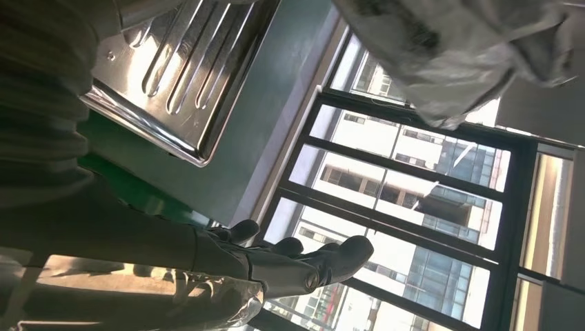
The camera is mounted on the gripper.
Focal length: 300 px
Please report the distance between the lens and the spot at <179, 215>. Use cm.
48.1 centimetres
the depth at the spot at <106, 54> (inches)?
9.1 inches
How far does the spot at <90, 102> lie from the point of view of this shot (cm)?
23.0 centimetres
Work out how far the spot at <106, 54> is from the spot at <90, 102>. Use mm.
40 millimetres
